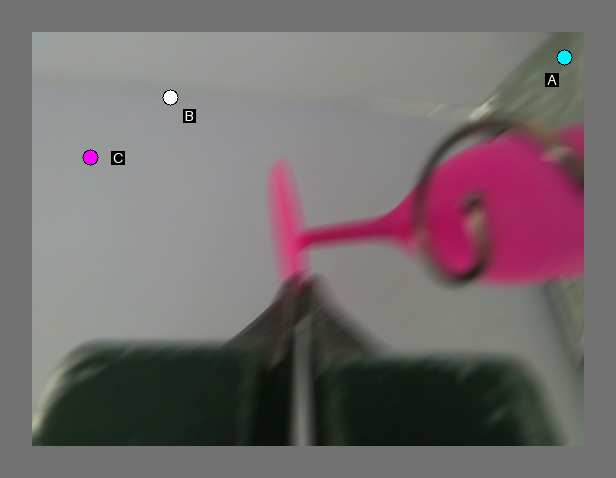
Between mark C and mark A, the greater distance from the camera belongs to mark A.
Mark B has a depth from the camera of 35.7 cm.
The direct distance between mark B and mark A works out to 44.1 cm.
